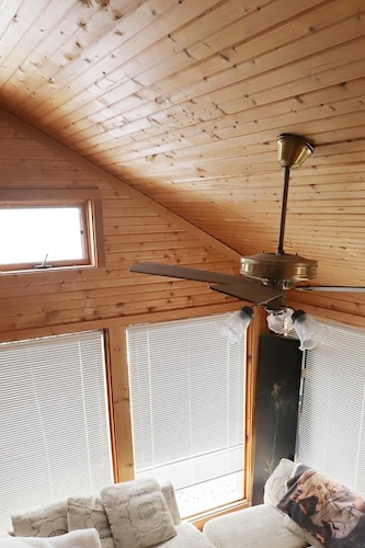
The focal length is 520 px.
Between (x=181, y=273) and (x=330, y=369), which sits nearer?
(x=181, y=273)

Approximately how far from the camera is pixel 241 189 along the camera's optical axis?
11.1 ft

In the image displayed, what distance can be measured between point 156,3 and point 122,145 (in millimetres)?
1683

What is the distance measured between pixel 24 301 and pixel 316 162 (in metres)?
2.52

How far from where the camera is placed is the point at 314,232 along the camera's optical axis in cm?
351

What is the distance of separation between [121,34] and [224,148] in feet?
2.81

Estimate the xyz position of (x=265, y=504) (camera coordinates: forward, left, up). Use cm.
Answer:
(455, -77, -213)

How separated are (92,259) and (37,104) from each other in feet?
4.28

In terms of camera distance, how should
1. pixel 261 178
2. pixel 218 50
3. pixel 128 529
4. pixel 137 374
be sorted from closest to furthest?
pixel 218 50, pixel 261 178, pixel 128 529, pixel 137 374

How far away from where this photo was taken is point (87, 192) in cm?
422

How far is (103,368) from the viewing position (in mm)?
4532

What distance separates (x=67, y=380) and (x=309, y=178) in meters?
2.67

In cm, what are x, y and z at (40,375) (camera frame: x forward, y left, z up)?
(425, 117, -84)

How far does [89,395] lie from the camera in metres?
4.48

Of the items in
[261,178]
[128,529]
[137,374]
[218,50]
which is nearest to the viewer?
[218,50]

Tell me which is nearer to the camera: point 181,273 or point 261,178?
point 181,273

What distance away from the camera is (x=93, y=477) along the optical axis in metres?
4.54

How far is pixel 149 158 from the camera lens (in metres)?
3.56

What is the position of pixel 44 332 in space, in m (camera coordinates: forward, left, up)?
(4.19, 1.11, -0.48)

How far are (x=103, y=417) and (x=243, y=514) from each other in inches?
60.4

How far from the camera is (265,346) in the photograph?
5.16m

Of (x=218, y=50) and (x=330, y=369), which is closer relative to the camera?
(x=218, y=50)

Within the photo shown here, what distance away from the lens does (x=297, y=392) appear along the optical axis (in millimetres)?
5018
